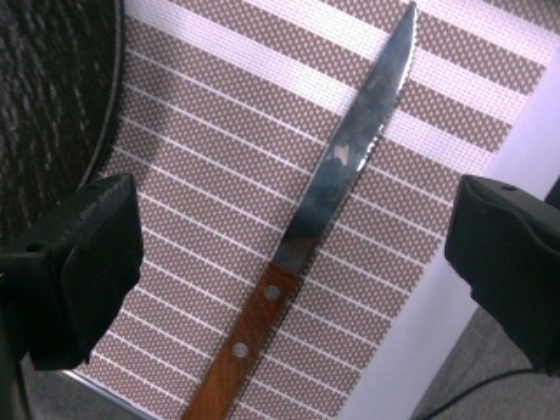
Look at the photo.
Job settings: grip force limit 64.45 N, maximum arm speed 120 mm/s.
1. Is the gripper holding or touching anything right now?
No, the gripper's fingers are open and don't appear to be holding anything.
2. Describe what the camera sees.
A serrated knife with a brown wooden handle lies diagonally on a brown and white striped woven surface. Two dark gripper fingers come in from the left and right sides. A dark, rounded object with a textured surface fills the upper left corner.
3. How far off is the knife at column 315, row 210 from whoever took this picture? Use centimetres.
The depth of the knife at column 315, row 210 is 14.9 centimeters.
4. Please compute the straight-line distance between pixel column 483, row 321 and pixel column 100, row 349. Use centimetres.
Pixel column 483, row 321 and pixel column 100, row 349 are 16.5 centimeters apart.
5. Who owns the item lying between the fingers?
The photo can't tell me that.
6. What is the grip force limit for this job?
The grip force limit is 64.45 N.
